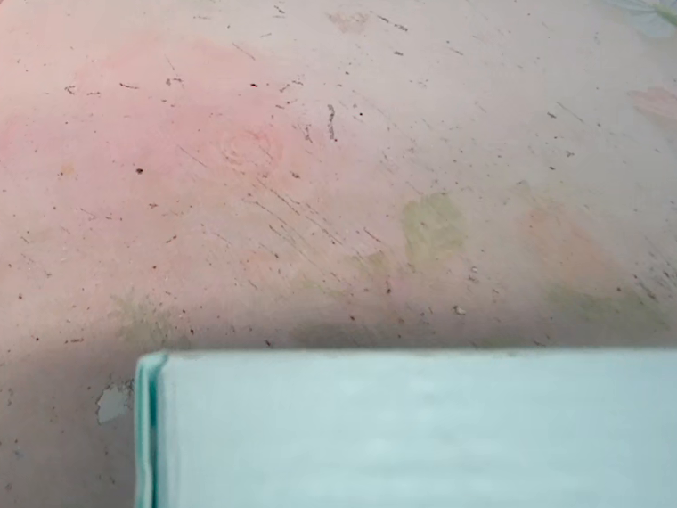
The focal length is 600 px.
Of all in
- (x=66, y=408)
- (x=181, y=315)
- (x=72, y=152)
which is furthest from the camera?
(x=72, y=152)

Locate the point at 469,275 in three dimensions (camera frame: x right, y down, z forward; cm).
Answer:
(5.2, 0.8, 29.1)

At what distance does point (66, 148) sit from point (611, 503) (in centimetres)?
23.8

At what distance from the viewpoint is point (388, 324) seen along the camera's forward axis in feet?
0.844

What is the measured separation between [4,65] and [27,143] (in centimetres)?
6.0

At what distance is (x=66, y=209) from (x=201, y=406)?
186 millimetres

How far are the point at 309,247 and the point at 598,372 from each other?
7.05 inches

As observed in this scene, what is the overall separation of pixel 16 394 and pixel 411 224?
18.8 centimetres

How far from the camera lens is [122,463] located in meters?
0.183

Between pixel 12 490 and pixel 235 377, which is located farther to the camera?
pixel 12 490

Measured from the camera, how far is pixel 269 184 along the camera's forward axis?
283 mm

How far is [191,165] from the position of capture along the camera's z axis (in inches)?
10.78

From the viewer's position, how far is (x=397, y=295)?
0.269 metres

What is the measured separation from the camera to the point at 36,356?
7.53 inches

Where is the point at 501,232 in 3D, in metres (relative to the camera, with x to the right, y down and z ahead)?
(0.070, -0.011, 0.317)

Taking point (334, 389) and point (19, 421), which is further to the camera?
point (19, 421)

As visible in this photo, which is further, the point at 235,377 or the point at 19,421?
the point at 19,421

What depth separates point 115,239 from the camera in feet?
0.763

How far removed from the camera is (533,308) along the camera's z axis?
11.48 inches

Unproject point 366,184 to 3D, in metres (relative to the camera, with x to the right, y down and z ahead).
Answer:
(0.010, -0.032, 0.307)

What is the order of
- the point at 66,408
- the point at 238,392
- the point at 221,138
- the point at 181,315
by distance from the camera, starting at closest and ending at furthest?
the point at 238,392, the point at 66,408, the point at 181,315, the point at 221,138

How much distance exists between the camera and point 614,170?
383 millimetres

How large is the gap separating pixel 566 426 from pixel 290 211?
0.198m
